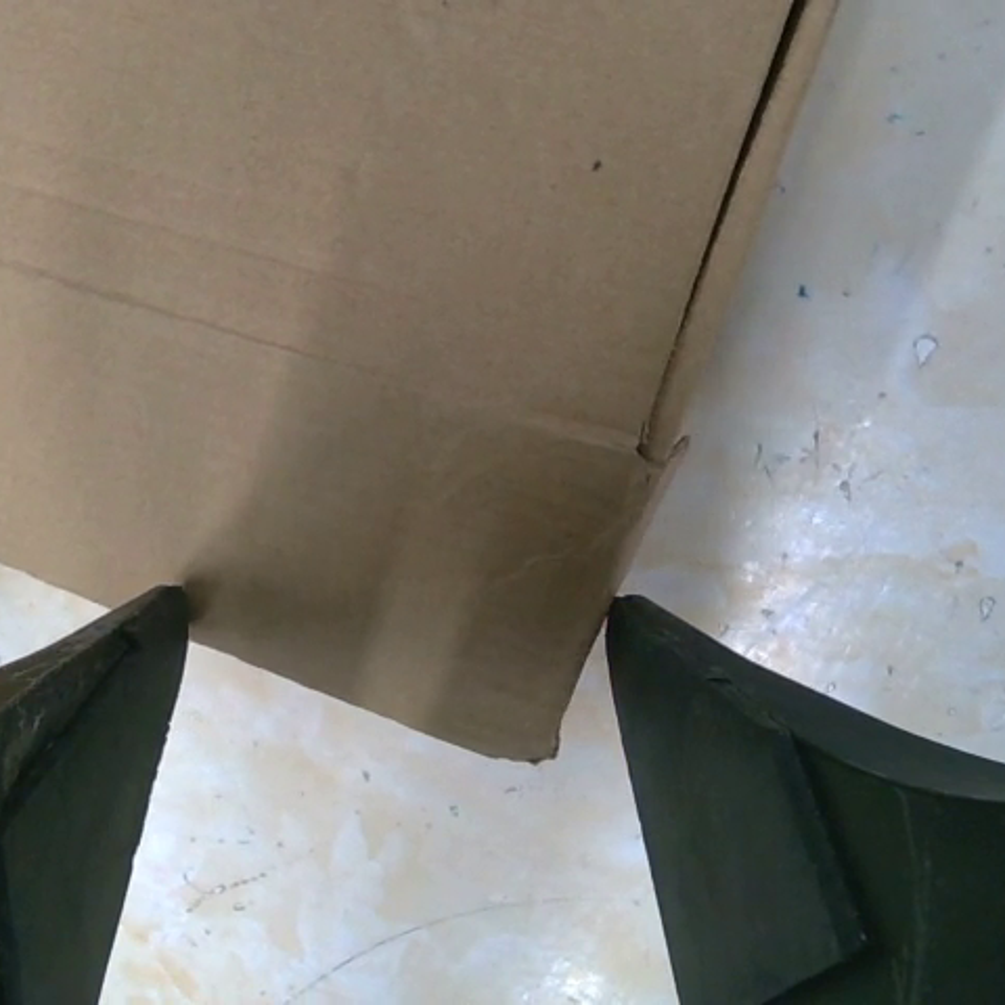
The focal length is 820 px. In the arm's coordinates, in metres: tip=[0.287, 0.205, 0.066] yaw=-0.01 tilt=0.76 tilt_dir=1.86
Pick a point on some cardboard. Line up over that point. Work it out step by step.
Cardboard: at (308, 313)
Going straight down, the gripper lands at: (387, 620)
Offset right in the picture ≈ -0.011 m
Offset up in the picture ≈ 0.054 m
Picture right, in the arm's axes = (cos(yaw), sin(yaw)) = (cos(-0.01), sin(-0.01)) = (1.000, -0.010)
Picture up, in the arm's axes = (-sin(yaw), cos(yaw)) = (0.010, 1.000)
Move = offset right × picture right + offset up × picture up = -0.011 × (1.000, -0.010) + 0.054 × (0.010, 1.000) = (-0.010, 0.054) m
Goal = tip + move = (0.287, 0.205) + (-0.010, 0.054) = (0.277, 0.259) m
Distance to move = √((-0.010)² + 0.054²) = 0.055 m
Lined up before the move (within 0.02 m)? 0.055 ≥ 0.02, so no
